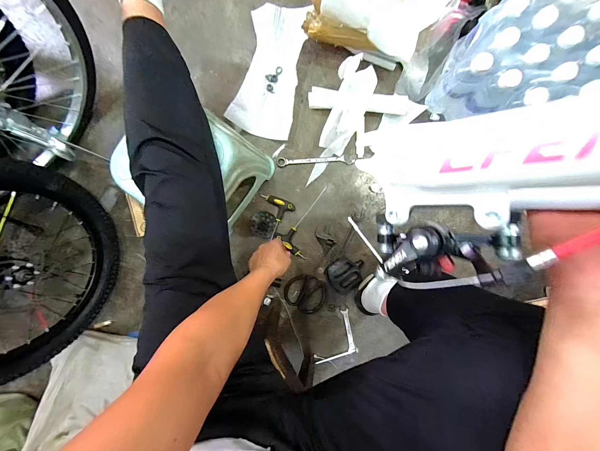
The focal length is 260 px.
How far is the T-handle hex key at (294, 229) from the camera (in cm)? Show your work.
Edges: (324, 186), (302, 258)
Actual size parallel to the image plane ~ 20.8 cm
Size in the image = sqrt((324 - 302)**2 + (258 - 186)**2) = 75 px
Distance from the camera = focal length * actual size / size in the image = 260 * 20.8 / 75 = 72.1 cm
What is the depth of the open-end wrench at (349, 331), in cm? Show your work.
Edges: (343, 310), (353, 353)
Actual size parallel to the image plane ~ 12.9 cm
Size in the image = sqrt((353 - 343)**2 + (353 - 310)**2) = 44 px
Distance from the camera = focal length * actual size / size in the image = 260 * 12.9 / 44 = 76.2 cm
